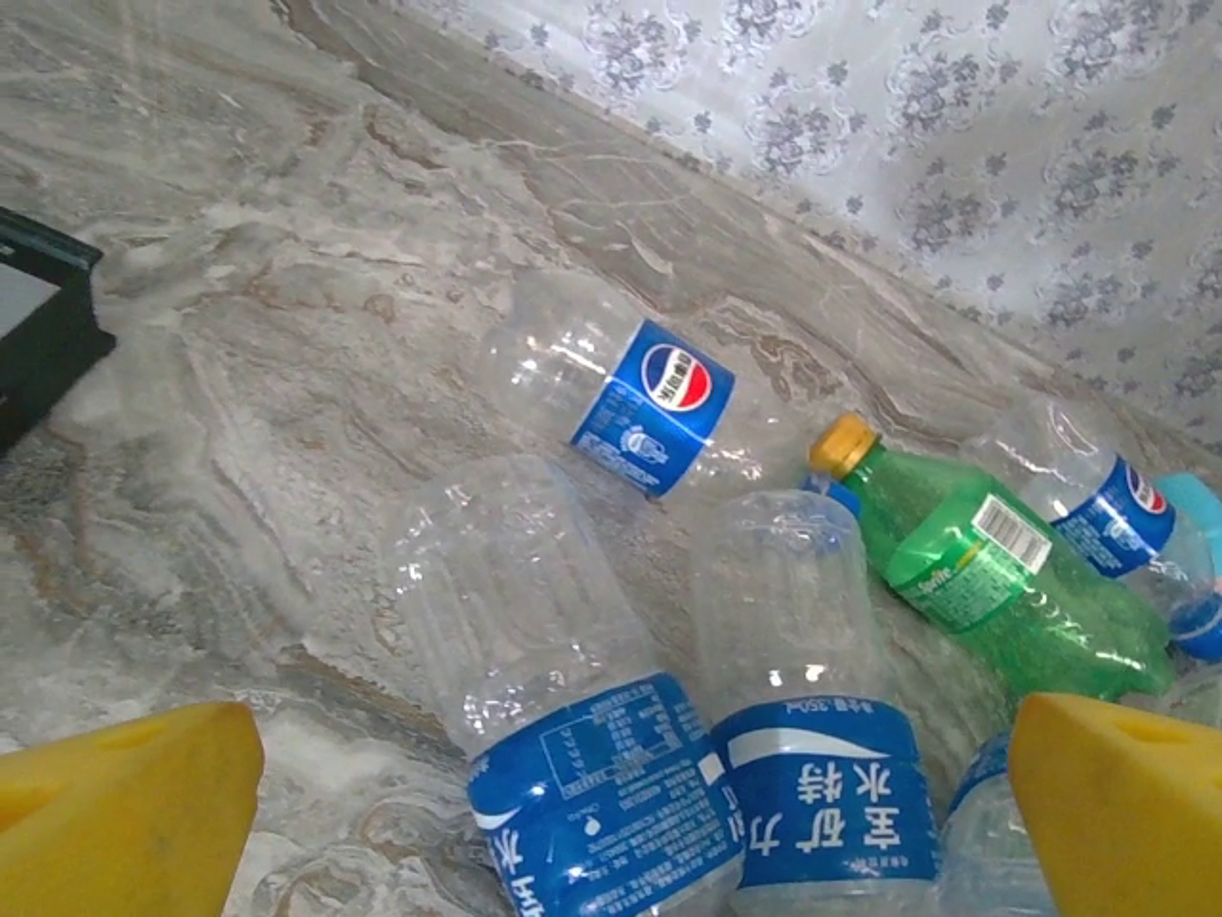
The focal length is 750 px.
### Does a tool sliding straight from the Pepsi-labelled bottle located at (592, 373) to the yellow cap located at (846, 440) move toward the image's right edge?
[1] yes [2] no
1

### After img = np.fliplr(img), which side of the Pepsi-labelled bottle located at (592, 373) is the green bottle located at (957, 545) on, right or left?
[1] right [2] left
2

